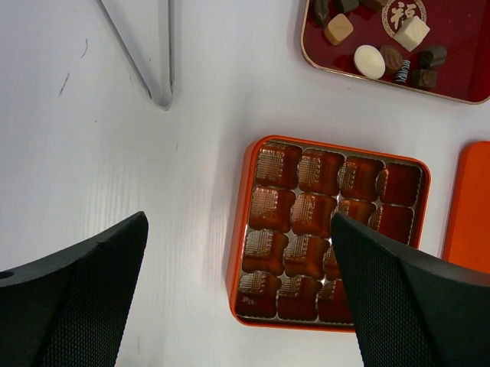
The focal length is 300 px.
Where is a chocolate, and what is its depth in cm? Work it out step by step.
Location: (392, 56)
Edge pixels: (389, 45), (395, 71)
Size in pixels = sqrt((395 - 389)^2 + (71 - 45)^2) = 27 px
Real size ≈ 2.9 cm
Depth = focal length * real size / size in pixels = 300 * 2.9 / 27 = 32.2 cm
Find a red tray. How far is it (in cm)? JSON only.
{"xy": [458, 23], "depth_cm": 34.8}
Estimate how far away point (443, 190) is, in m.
0.365
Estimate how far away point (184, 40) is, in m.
0.311
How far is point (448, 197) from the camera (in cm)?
36.7
